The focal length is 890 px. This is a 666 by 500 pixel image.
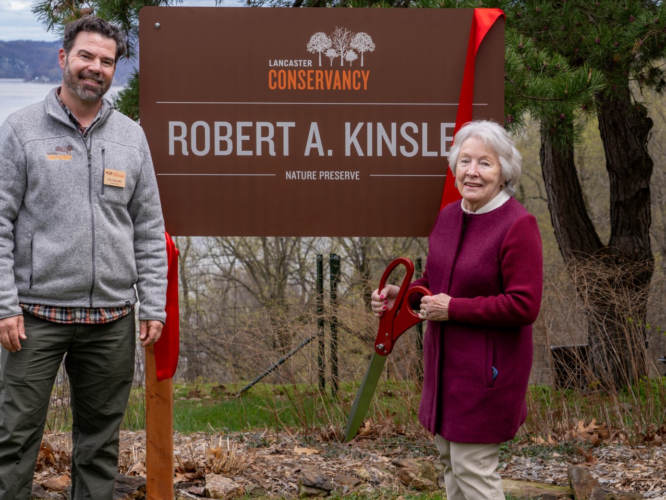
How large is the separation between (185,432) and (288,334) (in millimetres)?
1145

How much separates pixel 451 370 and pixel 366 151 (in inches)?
68.1

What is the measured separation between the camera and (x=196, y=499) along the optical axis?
192 inches

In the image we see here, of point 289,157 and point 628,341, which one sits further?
point 628,341

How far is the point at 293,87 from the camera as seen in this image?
15.4 feet

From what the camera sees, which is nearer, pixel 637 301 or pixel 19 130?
pixel 19 130

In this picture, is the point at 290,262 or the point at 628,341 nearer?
the point at 628,341

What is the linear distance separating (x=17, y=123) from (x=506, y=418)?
215 cm

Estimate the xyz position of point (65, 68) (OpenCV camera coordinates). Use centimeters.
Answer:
(-105, -71, 352)

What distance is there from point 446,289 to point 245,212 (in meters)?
1.64

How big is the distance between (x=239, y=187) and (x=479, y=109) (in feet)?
4.36

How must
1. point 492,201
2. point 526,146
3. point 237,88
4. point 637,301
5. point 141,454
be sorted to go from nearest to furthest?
1. point 492,201
2. point 237,88
3. point 141,454
4. point 637,301
5. point 526,146

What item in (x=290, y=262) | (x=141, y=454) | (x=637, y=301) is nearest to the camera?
(x=141, y=454)

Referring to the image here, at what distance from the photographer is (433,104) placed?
15.6ft

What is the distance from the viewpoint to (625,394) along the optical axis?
673 centimetres

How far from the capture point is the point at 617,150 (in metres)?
9.20

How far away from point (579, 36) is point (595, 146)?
56.1 ft

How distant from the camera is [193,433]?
658cm

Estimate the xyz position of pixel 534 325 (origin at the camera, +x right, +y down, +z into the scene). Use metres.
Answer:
(1.45, 0.55, 6.46)

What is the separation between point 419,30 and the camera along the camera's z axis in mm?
4726

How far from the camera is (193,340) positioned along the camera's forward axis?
14.8 m

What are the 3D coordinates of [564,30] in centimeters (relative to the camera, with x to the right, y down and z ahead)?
(168, -159, 656)

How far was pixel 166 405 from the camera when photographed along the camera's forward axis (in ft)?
13.0
